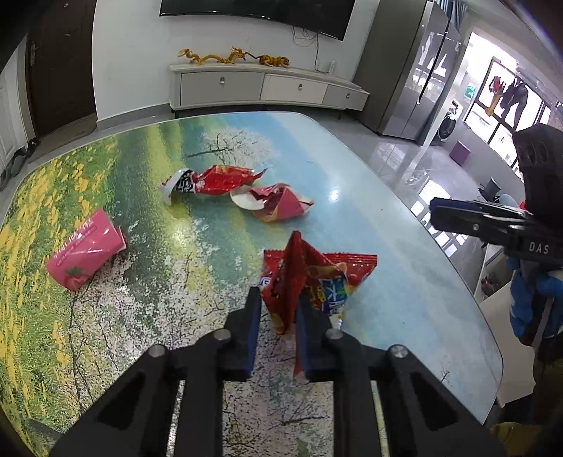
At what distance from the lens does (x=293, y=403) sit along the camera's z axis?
4.13 inches

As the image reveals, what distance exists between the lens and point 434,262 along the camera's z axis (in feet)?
0.686

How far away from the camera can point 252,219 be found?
0.191 metres

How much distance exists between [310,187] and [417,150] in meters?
2.606

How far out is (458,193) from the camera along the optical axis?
167.2 centimetres

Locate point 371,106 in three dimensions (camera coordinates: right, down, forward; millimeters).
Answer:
(958, -1344, 1775)

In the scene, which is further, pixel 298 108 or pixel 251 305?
pixel 298 108

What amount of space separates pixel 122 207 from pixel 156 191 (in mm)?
39

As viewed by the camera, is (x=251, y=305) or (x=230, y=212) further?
(x=230, y=212)

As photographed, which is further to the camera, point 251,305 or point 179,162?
point 179,162

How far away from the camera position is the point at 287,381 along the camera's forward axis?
114 millimetres

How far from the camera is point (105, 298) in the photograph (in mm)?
117

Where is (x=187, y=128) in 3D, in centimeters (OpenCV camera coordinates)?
(-13.8, -16.4, 27.6)

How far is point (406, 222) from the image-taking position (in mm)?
240

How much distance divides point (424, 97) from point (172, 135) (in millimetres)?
2603

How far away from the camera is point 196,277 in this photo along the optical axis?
147 mm

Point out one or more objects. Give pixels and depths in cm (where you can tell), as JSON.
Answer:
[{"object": "torn red paper packet", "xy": [277, 206], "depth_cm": 17.6}, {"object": "pink carton", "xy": [84, 251]}, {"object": "crumpled red foil snack bag", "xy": [310, 277]}, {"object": "red-and-white crumpled wrapper", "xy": [210, 181], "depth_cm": 17.5}]

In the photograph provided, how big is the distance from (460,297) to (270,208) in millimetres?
246
